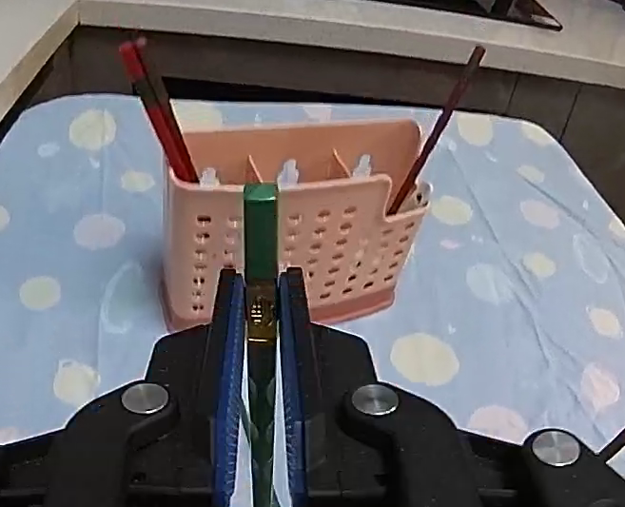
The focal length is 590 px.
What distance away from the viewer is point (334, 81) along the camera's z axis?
2.759ft

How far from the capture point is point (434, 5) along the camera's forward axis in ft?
2.814

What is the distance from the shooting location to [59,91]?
2.427 ft

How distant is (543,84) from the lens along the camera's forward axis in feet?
2.825

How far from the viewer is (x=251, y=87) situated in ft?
2.793

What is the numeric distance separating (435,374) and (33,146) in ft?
1.460

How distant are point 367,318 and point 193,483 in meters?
0.410

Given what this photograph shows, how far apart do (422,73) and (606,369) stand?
53.9cm

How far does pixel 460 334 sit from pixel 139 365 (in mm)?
254

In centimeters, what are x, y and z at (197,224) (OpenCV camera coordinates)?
(-7.0, -1.7, 35.2)

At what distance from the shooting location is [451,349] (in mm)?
461

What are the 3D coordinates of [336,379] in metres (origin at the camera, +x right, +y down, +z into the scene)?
(0.004, 0.019, 0.089)

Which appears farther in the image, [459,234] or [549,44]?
[549,44]

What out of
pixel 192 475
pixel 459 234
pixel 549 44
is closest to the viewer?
pixel 192 475

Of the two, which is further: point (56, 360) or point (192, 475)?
point (56, 360)

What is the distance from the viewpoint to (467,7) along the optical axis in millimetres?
890

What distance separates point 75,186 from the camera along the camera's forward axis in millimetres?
521

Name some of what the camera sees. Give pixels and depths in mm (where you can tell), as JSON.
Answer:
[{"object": "blue dotted tablecloth", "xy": [526, 296], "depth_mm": 515}, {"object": "pink utensil holder", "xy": [293, 248], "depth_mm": 389}, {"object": "green chopstick", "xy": [260, 429]}]
